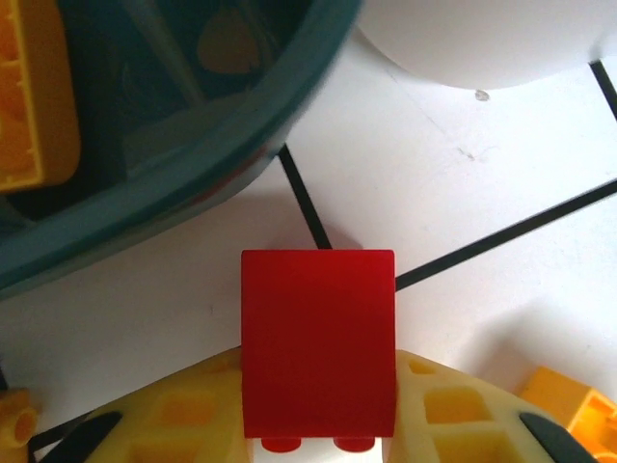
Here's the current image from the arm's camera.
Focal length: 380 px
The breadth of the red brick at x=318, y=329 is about 3 centimeters.
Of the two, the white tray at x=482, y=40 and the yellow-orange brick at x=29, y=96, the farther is the white tray.
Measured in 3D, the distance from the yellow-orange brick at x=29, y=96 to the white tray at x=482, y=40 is 12 centimeters.
